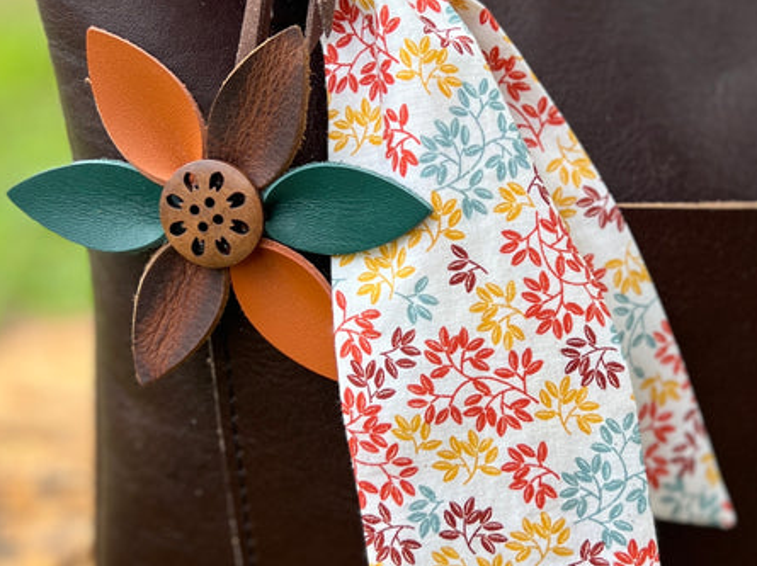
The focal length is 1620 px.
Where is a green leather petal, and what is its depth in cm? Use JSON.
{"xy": [339, 209], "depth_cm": 36.0}
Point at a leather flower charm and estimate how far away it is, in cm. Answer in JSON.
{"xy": [216, 201], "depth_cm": 35.8}
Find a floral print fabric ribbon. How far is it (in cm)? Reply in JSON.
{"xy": [492, 342], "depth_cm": 36.7}
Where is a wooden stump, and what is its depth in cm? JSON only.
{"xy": [9, 509], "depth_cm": 55.8}
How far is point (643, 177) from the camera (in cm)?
43.3
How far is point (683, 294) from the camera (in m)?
0.421
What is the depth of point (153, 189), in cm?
37.0
